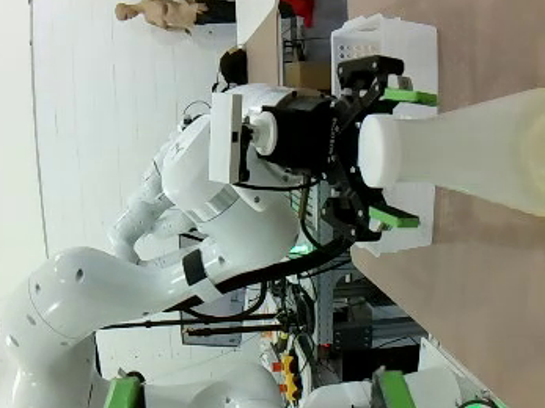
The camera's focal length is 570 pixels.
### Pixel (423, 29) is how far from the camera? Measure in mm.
627 mm

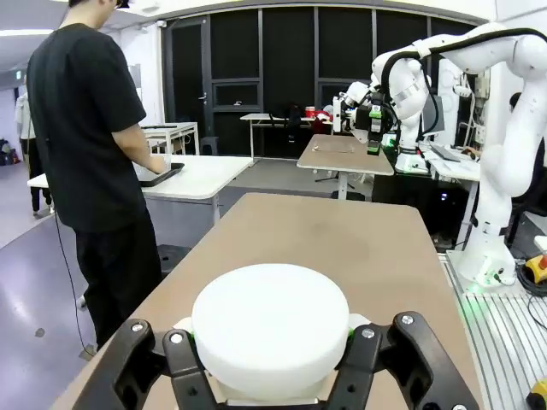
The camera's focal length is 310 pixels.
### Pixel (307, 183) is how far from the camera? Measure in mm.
3741 mm

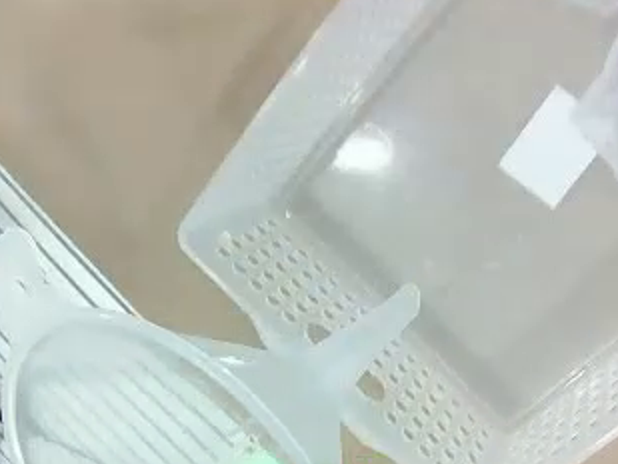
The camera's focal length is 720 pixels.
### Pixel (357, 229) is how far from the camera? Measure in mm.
401 mm

